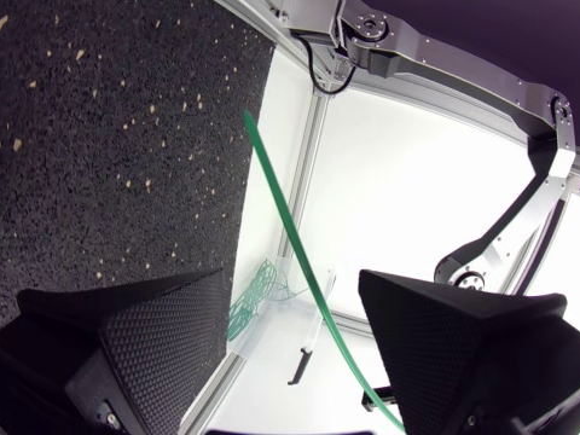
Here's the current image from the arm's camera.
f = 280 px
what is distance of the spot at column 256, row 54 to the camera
285 millimetres
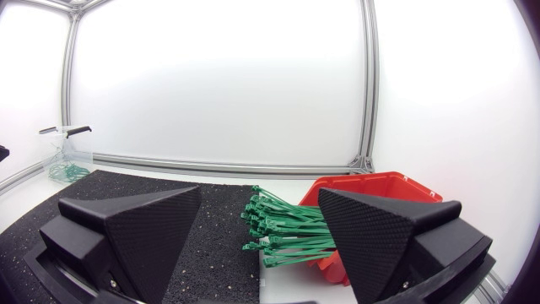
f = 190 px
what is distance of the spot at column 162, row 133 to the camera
620 millimetres
